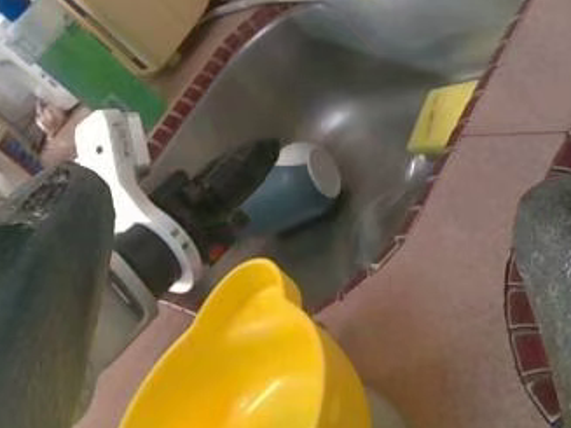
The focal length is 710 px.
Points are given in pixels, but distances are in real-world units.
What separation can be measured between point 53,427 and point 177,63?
770 millimetres

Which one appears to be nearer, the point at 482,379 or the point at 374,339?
the point at 482,379

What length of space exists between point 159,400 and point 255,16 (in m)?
0.526

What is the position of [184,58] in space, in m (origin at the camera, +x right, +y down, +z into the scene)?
(-0.119, -0.182, 0.810)

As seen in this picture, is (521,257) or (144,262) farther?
(144,262)

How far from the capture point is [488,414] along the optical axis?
265mm

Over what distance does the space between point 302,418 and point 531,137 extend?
169mm

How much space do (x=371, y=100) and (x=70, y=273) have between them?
2.195 ft

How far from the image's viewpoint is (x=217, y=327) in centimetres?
31.7

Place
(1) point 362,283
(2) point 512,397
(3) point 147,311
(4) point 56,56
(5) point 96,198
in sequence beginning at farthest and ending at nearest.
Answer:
(4) point 56,56 → (3) point 147,311 → (1) point 362,283 → (2) point 512,397 → (5) point 96,198

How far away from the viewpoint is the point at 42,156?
99.6cm

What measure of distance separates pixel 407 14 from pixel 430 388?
1.301 feet

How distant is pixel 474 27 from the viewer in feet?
1.860

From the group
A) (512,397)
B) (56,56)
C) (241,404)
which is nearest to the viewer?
(512,397)

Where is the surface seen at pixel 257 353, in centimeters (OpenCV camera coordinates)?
(-1.3, 6.1, 31.5)

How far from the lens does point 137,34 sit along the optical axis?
2.496 ft

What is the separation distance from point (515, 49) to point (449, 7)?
0.193 metres

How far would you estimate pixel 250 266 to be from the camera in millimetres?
313

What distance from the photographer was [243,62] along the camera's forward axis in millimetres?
745

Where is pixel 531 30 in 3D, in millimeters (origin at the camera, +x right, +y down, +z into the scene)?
(137, -102, 389)

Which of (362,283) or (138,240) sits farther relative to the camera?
(138,240)

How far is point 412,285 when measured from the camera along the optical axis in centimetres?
33.2

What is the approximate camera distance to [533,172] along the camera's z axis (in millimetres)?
324
